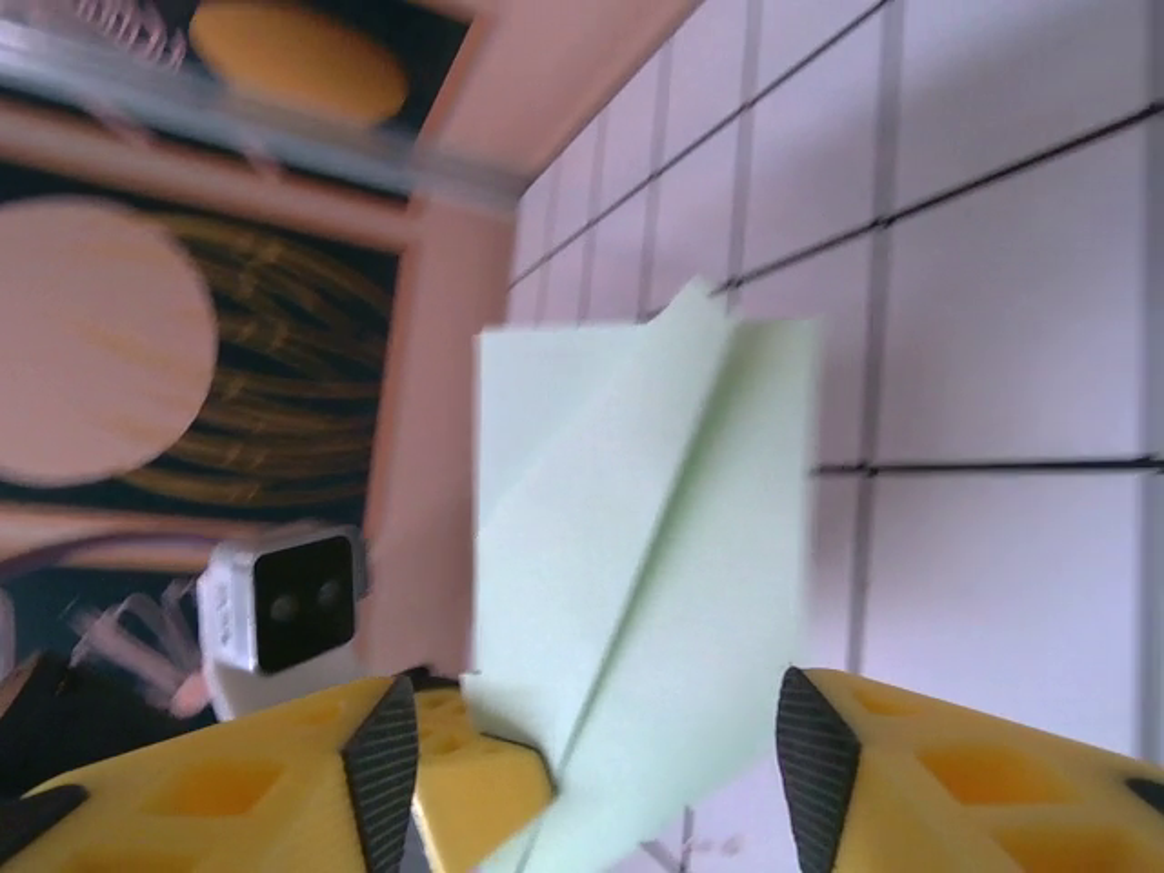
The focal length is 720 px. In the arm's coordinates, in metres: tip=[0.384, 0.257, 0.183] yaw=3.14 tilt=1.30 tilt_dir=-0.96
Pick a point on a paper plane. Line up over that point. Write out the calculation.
Paper plane: at (619, 544)
Spot straight below the gripper: right of the picture
Error right in the picture ≈ -0.061 m
Error up in the picture ≈ 0.045 m
Picture right, in the arm's axes = (cos(yaw), sin(yaw)) = (cos(3.14), sin(3.14)) = (-1.000, 0.002)
Picture up, in the arm's axes = (-sin(yaw), cos(yaw)) = (-0.002, -1.000)
Move = error right × picture right + error up × picture up = -0.061 × (-1.000, 0.002) + 0.045 × (-0.002, -1.000) = (0.061, -0.045) m
New position = tip + move = (0.384, 0.257) + (0.061, -0.045) = (0.445, 0.212) m
Distance to move = √(0.061² + (-0.045)²) = 0.076 m
Already lined up (within 0.02 m)? 0.076 ≥ 0.02, so no
